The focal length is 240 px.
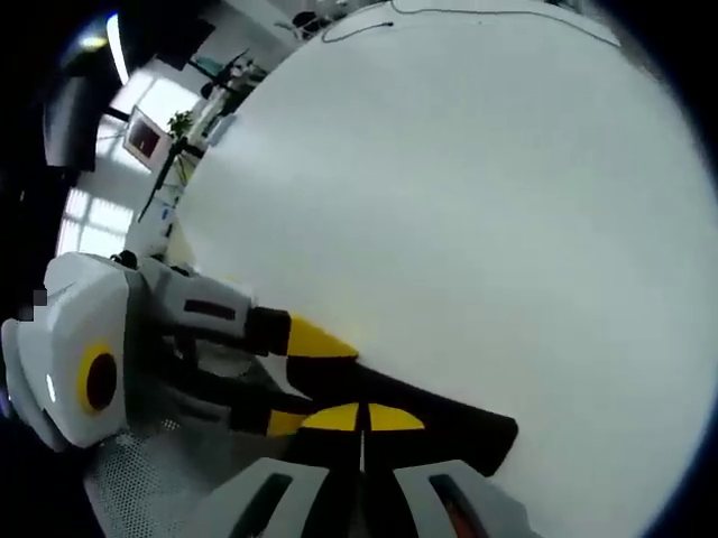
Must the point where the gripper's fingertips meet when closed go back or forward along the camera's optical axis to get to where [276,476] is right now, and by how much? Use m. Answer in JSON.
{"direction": "back", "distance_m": 0.079}

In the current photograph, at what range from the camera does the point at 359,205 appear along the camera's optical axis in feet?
0.575

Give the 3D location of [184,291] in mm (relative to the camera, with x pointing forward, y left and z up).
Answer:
(91, 84, -1)

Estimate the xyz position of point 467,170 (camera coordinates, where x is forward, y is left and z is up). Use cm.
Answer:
(13.8, -7.4, 8.3)

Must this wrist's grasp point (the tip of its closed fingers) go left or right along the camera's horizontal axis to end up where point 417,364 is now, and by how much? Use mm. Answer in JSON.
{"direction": "right", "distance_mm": 22}

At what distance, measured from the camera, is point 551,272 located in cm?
10.2

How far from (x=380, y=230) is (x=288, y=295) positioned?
0.300ft

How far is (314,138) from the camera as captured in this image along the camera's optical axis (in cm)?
23.0

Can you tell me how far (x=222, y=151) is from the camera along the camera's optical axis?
41.2 cm

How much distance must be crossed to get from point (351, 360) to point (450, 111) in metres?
0.216

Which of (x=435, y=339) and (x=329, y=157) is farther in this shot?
(x=329, y=157)

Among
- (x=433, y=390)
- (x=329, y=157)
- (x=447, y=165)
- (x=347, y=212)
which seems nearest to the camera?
(x=433, y=390)

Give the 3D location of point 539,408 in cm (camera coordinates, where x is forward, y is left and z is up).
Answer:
(9.0, -9.8, -6.5)

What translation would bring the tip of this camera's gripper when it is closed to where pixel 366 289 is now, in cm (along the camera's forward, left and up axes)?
(3.0, 0.7, 5.6)

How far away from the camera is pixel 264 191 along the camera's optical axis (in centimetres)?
25.2

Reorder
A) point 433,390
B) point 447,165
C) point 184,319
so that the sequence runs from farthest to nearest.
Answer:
point 447,165 > point 433,390 > point 184,319

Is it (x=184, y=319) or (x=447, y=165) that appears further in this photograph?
(x=447, y=165)

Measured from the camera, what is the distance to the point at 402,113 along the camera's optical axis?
0.581 ft

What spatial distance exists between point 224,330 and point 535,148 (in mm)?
228

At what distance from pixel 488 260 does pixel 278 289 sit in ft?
0.540

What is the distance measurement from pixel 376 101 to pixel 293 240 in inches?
7.05

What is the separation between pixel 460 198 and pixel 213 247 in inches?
12.36

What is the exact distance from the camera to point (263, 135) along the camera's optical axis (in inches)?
12.27

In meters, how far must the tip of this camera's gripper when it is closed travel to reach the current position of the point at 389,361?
0.018

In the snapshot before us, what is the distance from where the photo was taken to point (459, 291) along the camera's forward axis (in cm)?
12.8

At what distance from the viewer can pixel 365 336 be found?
0.151m

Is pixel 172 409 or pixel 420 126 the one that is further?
pixel 420 126
